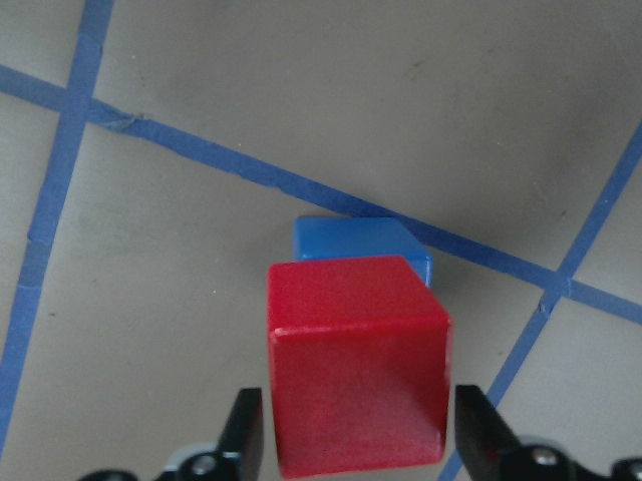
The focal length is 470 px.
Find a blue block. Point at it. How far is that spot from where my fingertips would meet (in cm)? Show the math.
Where the fingertips would meet: at (357, 408), depth ≈ 16.0 cm
Blue block: at (322, 237), depth ≈ 18.6 cm
Forward = object depth - fingertip depth = 18.6 - 16.0 = 2.6 cm
Right of the fingertips ≈ -1.2 cm
Down from the fingertips ≈ -5.9 cm
Total distance = √(forward² + right² + down²) = √(2.6² + (-1.2)² + (-5.9)²) = 6.6 cm
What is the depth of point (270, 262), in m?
0.216
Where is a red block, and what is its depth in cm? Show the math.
Pixel: (359, 331)
Edges: (271, 371), (448, 360)
Size in the image = √((448 - 271)² + (371 - 360)²) = 177 px
Actual size ≈ 4.8 cm
Depth = focal length × actual size / size in the image = 470 × 4.8 / 177 = 12.7 cm
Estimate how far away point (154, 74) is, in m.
0.186
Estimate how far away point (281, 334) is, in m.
0.124
